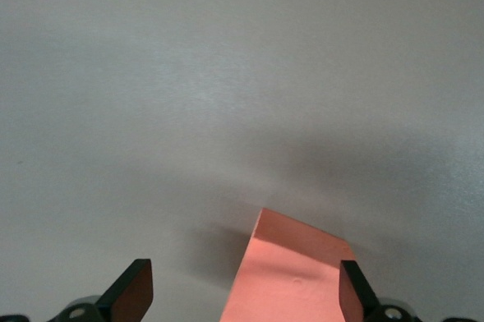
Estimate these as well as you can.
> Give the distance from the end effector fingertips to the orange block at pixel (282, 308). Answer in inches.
About 1.0 inches
